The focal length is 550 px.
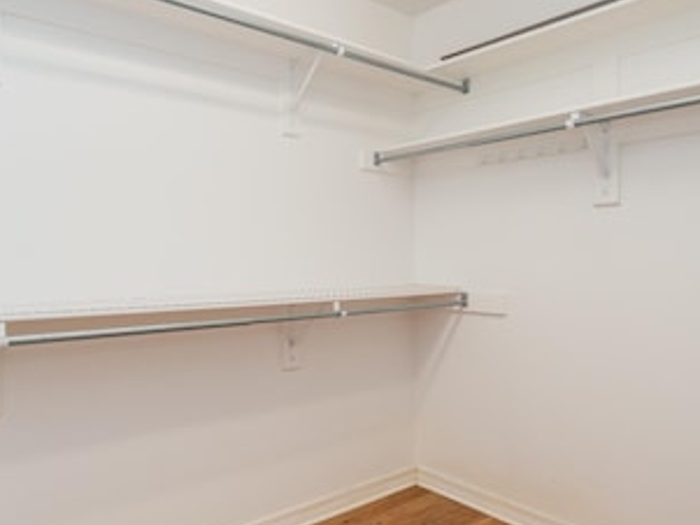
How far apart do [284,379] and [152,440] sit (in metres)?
0.61

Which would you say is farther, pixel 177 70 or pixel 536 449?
pixel 536 449

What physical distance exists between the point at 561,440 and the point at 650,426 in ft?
1.11

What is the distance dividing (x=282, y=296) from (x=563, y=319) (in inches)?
44.7

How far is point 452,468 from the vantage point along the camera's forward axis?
270cm

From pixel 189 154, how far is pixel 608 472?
196cm

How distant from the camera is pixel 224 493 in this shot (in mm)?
2050

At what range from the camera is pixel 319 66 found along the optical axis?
2.24 metres

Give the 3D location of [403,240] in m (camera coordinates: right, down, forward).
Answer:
(0.24, -0.11, 2.79)

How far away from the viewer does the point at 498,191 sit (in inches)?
99.3

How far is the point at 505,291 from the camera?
2.49 meters

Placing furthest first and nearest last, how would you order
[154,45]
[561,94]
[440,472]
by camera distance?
[440,472] → [561,94] → [154,45]

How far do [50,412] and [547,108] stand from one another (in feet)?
7.16

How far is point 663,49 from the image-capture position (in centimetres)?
207

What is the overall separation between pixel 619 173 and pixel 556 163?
0.24 metres

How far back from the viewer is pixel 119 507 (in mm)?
1763

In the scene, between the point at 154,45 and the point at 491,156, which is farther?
the point at 491,156

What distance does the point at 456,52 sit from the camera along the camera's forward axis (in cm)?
261

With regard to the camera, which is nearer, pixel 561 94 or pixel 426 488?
pixel 561 94

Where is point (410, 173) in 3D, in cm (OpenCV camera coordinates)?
(28, -46, 282)

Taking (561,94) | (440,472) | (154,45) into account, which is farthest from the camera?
(440,472)

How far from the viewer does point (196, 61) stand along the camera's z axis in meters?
1.94

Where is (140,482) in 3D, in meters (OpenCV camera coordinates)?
(-0.74, 0.76, 1.82)
